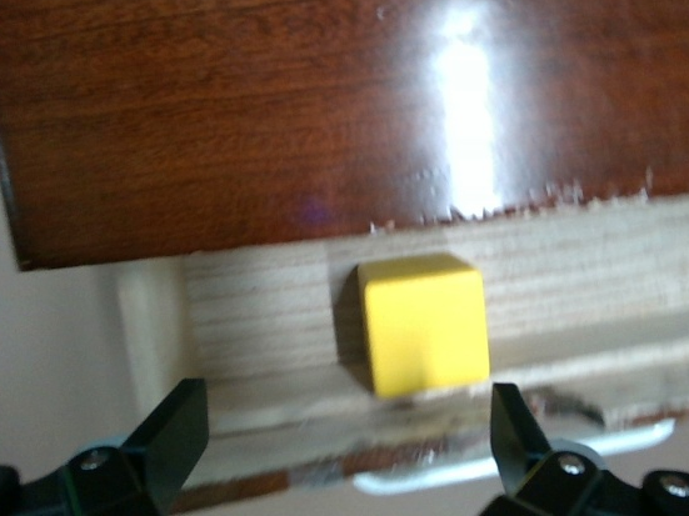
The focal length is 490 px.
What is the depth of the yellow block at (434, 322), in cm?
20.6
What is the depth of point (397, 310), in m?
0.198
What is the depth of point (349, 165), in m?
0.153
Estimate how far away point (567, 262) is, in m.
0.257
